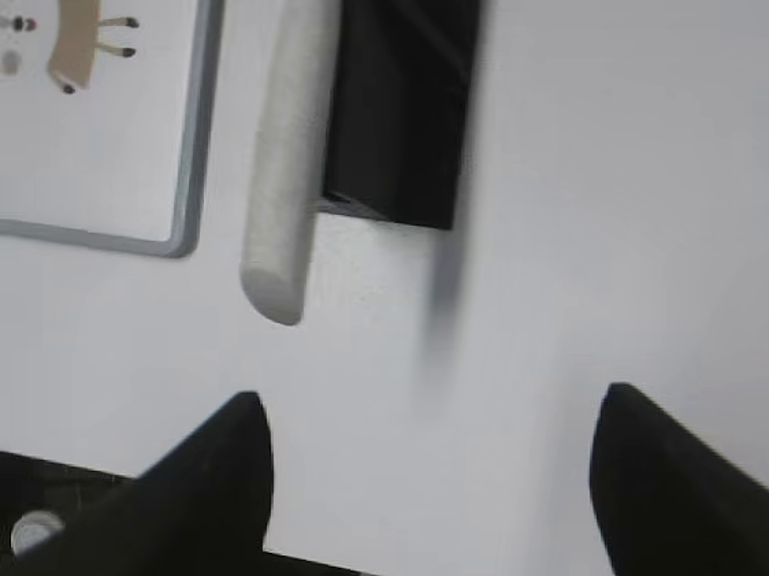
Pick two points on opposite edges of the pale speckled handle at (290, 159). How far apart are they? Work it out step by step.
Real span ~ 2.1 cm
Edge pixels: (255, 155), (322, 163)
Apparent span = sqrt((322 - 255)**2 + (163 - 155)**2) = 67 px
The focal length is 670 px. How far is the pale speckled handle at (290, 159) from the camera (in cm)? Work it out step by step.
Depth = focal length * real span / apparent span = 670 * 2.1 / 67 = 21.0 cm
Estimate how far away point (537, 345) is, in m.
0.351
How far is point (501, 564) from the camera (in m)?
0.356
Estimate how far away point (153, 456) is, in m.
0.373
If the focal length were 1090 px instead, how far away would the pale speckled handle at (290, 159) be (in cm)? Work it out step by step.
Depth = focal length * real span / apparent span = 1090 * 2.1 / 67 = 34.2 cm
